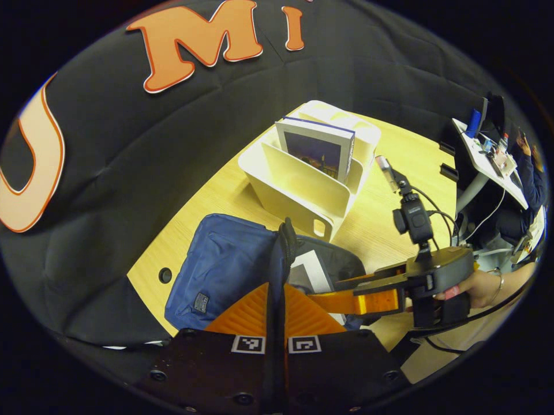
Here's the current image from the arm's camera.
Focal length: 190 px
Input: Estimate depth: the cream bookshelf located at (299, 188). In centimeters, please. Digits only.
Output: 48.3
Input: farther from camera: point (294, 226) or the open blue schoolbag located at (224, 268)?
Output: point (294, 226)
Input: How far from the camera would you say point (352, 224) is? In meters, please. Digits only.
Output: 0.458
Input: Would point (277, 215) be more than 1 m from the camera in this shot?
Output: no
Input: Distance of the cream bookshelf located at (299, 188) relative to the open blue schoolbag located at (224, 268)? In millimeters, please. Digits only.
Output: 293
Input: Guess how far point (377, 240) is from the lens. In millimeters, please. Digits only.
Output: 422
